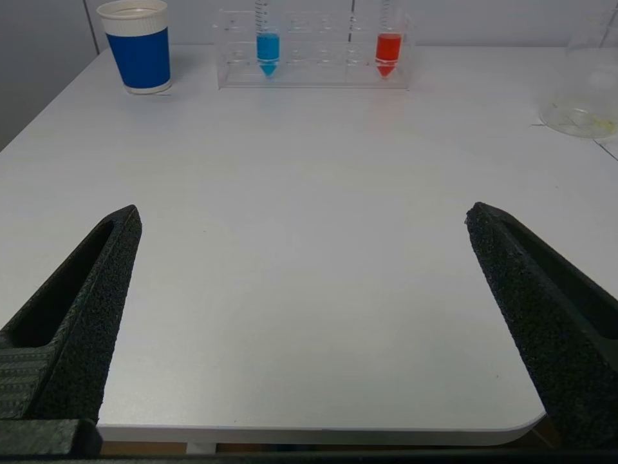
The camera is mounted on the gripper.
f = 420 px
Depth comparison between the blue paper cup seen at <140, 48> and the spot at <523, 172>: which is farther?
The blue paper cup seen at <140, 48>
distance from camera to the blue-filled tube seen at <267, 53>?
About 0.497 m
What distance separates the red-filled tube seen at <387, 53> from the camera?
About 0.513 m
